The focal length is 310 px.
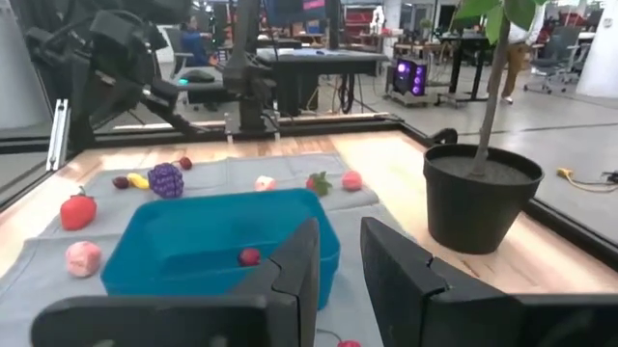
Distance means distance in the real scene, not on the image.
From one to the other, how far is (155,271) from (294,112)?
929 millimetres

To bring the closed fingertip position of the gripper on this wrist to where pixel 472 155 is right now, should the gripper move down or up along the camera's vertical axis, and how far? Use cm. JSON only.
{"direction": "up", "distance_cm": 4.4}

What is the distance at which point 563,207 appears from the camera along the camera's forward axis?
2.064 meters

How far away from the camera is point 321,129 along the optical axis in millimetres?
770

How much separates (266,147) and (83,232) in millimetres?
369

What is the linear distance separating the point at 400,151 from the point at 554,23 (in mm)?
6306

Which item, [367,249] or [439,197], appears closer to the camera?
[367,249]

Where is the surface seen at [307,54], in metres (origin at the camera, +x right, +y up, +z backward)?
(-0.009, 0.436, -1.124)

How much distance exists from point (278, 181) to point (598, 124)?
489.2 centimetres

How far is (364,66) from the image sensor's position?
120.0 centimetres

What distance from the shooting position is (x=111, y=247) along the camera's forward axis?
362 mm

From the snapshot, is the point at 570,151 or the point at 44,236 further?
the point at 570,151

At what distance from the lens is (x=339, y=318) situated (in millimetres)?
275

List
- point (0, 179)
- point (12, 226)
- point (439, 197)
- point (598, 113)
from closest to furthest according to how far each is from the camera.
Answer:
point (439, 197), point (12, 226), point (0, 179), point (598, 113)

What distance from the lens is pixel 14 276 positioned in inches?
12.64

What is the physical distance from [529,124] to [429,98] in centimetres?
127.1

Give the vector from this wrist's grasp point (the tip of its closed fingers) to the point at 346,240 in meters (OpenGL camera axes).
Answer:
(0.033, -0.059, -0.268)

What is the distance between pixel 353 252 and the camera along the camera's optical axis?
0.358 meters

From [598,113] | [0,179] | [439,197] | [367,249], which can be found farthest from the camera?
[598,113]

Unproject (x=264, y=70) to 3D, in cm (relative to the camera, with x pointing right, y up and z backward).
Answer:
(-9.8, 22.5, -67.2)

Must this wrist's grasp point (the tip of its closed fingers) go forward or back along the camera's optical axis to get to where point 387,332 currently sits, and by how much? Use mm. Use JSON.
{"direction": "back", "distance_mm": 21}

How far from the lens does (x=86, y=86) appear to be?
408mm

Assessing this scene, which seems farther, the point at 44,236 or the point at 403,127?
the point at 403,127

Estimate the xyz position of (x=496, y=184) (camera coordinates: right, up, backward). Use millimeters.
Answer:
(179, -9, -299)

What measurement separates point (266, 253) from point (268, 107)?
0.459 m

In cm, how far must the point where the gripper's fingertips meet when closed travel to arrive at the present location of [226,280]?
15.5

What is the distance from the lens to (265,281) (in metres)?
0.063
